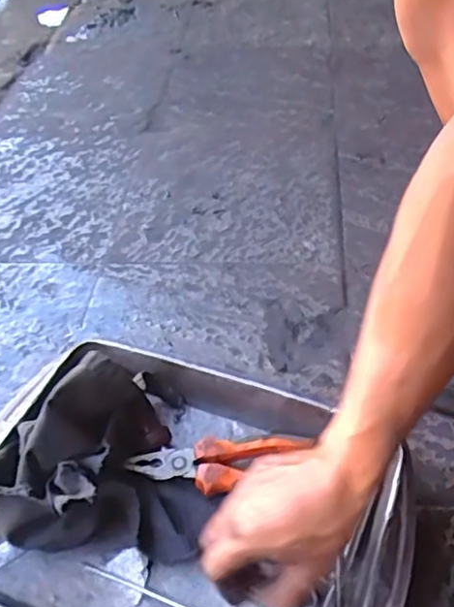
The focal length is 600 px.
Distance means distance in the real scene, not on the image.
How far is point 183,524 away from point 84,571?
0.085m

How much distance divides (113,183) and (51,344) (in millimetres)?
280

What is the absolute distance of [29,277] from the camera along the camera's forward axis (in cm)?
74.5

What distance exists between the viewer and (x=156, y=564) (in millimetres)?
501

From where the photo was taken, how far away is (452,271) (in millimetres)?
362

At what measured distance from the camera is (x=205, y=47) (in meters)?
1.117

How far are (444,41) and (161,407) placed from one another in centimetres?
41.2

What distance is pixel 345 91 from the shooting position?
38.53 inches

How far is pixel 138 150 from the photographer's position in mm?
910

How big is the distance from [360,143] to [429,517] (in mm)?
564

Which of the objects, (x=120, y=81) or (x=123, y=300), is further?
(x=120, y=81)

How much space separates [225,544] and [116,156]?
0.631 m

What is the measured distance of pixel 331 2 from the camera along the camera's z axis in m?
1.233

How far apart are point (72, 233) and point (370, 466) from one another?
53.3cm

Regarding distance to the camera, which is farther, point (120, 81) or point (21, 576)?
point (120, 81)

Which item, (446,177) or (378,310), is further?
(378,310)

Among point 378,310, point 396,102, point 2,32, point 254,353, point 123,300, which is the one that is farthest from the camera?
point 2,32

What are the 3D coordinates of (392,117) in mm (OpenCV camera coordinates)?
(262, -293, 924)

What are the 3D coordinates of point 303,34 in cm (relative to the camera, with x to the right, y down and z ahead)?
(14.8, -52.1, 113.5)

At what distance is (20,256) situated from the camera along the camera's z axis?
77.2 cm

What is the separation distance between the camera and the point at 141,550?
505mm

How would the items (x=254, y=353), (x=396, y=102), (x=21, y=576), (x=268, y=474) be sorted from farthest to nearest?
1. (x=396, y=102)
2. (x=254, y=353)
3. (x=21, y=576)
4. (x=268, y=474)

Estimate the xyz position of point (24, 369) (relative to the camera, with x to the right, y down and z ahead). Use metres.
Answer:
(-0.209, 0.068, 0.652)
